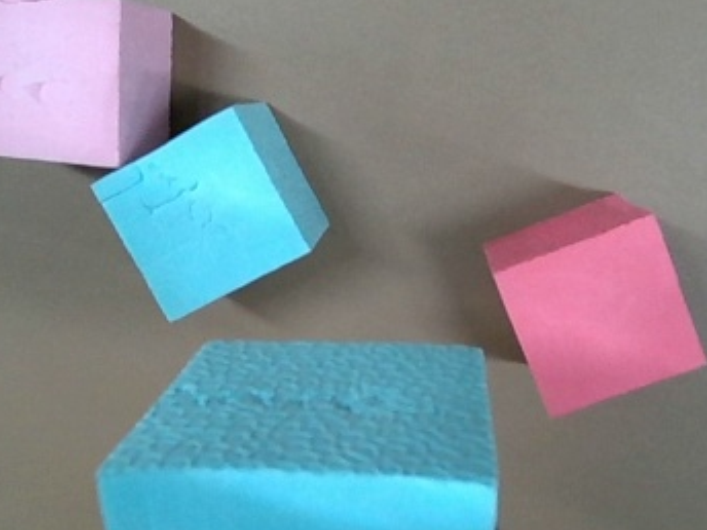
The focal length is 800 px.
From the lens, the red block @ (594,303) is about 27.9 centimeters away.
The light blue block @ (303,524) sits 11.4 centimeters from the camera.
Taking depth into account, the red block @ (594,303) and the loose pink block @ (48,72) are 21.0 centimeters apart.
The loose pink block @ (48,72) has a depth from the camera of 28.3 centimeters.
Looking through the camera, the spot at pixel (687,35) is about 31.2 centimeters away.
